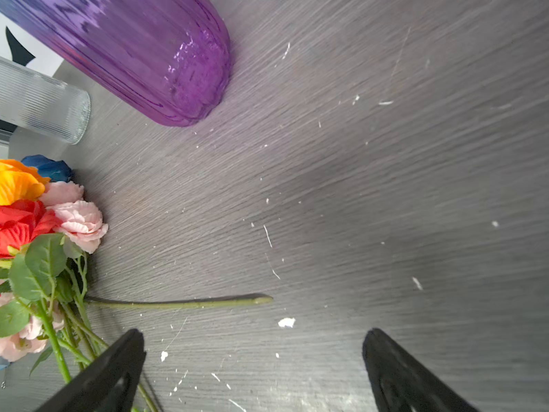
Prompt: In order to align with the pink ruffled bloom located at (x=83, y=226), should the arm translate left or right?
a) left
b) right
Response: a

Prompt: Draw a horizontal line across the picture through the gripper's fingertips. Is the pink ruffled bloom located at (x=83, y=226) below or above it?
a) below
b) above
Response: b

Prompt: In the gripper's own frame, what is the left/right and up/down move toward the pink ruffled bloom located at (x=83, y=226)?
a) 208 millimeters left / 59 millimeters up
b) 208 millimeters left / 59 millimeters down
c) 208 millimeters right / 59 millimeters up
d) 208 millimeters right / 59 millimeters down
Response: b

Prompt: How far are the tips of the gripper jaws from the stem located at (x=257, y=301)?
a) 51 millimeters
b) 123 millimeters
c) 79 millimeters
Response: c

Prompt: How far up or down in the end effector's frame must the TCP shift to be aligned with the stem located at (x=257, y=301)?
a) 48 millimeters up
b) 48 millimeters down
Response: b

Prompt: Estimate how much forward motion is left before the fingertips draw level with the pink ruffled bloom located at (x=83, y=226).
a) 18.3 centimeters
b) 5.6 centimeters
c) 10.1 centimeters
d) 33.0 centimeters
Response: a

